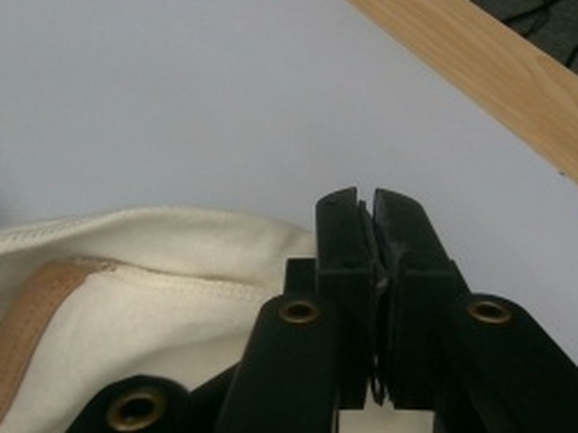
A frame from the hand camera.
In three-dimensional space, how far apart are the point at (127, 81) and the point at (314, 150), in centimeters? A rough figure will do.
13 cm.
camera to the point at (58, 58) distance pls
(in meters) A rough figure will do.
0.33 m.
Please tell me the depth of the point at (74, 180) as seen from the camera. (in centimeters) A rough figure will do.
28 cm.
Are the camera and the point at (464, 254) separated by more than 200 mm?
Yep.
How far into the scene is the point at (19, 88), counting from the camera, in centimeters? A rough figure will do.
32 cm.
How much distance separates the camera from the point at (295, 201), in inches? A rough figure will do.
10 in.
